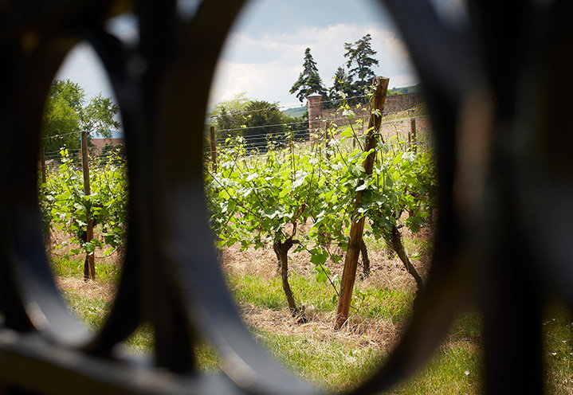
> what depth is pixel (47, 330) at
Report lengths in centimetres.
223 cm.
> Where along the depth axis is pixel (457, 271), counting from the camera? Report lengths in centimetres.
200 cm.
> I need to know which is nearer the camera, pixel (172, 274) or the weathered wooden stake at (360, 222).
Pixel (172, 274).
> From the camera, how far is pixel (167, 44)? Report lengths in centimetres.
212 cm.
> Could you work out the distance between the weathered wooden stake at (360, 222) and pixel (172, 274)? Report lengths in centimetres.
280 cm.
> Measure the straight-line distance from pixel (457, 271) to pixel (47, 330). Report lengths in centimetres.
134 cm.
